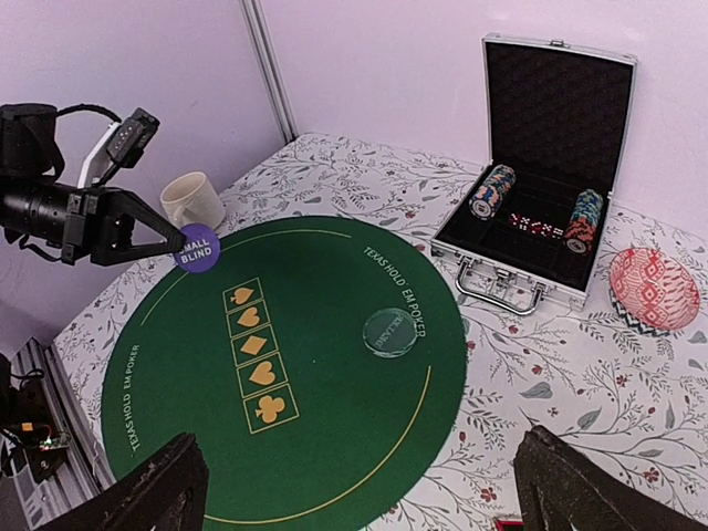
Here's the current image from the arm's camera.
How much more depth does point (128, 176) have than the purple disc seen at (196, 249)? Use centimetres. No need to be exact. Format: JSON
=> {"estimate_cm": 29}
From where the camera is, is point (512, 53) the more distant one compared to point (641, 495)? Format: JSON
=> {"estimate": true}
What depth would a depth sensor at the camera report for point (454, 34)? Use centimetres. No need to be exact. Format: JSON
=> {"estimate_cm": 48}
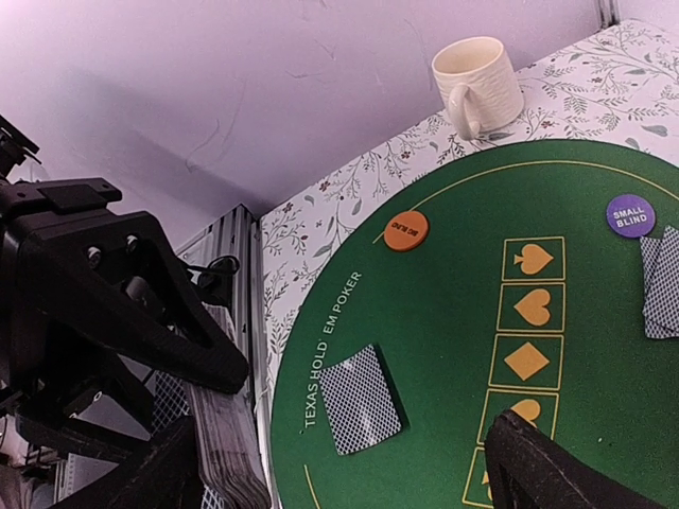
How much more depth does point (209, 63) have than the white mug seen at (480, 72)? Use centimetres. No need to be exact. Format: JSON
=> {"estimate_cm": 9}
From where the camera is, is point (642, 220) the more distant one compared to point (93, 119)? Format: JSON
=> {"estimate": false}
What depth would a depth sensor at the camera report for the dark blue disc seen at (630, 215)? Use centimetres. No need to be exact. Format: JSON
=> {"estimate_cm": 24}
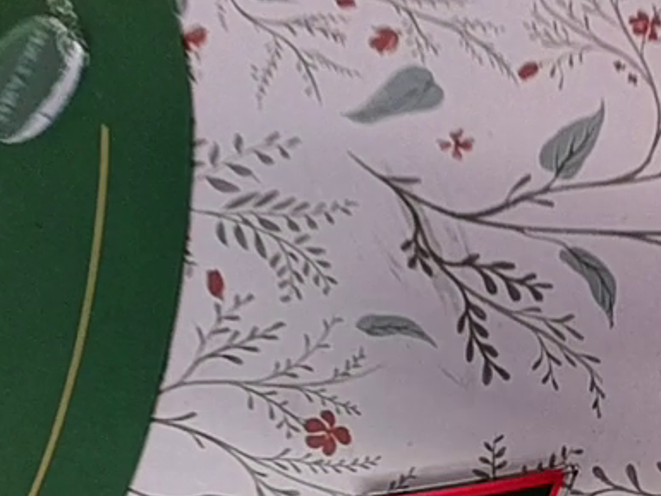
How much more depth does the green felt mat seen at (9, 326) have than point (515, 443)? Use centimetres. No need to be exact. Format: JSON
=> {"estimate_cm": 5}
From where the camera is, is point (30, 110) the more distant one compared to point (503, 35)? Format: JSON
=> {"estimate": true}
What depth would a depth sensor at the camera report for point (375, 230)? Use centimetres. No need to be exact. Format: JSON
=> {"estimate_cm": 19}
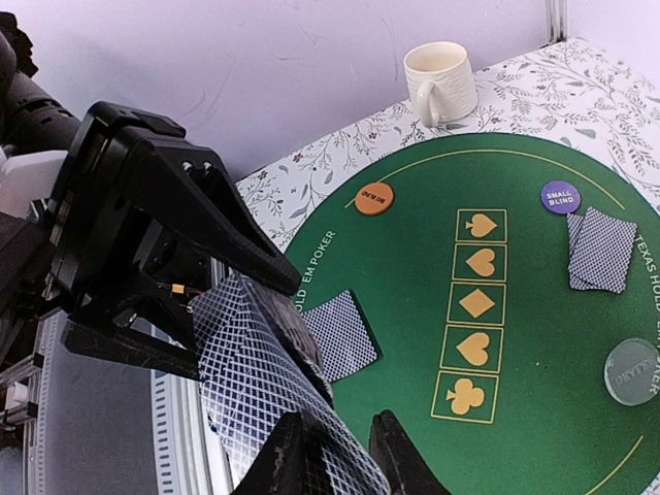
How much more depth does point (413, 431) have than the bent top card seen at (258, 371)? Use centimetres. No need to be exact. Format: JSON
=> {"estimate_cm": 16}
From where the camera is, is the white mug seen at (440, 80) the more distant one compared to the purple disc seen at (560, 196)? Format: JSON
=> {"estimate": true}
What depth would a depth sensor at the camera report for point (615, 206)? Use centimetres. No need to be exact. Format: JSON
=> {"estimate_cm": 30}
